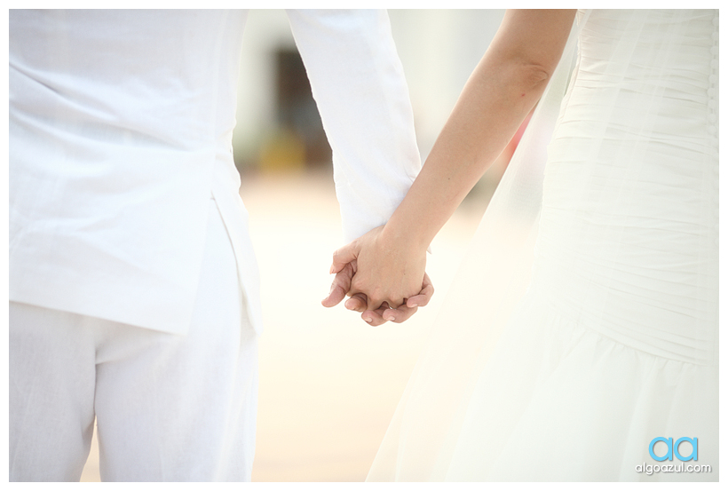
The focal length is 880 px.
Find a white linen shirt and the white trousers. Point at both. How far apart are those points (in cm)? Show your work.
White linen shirt: at (172, 148), depth ~ 99.5 cm
White trousers: at (139, 389), depth ~ 100.6 cm
Difference in the image plane ~ 27.8 cm
Depth difference = 100.6 - 99.5 = 1.1 cm
Total distance = sqrt(difference in the image plane**2 + depth difference**2) = sqrt(27.8**2 + 1.1**2) = 27.8 cm
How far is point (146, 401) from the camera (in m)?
1.01
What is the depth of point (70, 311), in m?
0.97
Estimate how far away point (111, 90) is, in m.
0.97
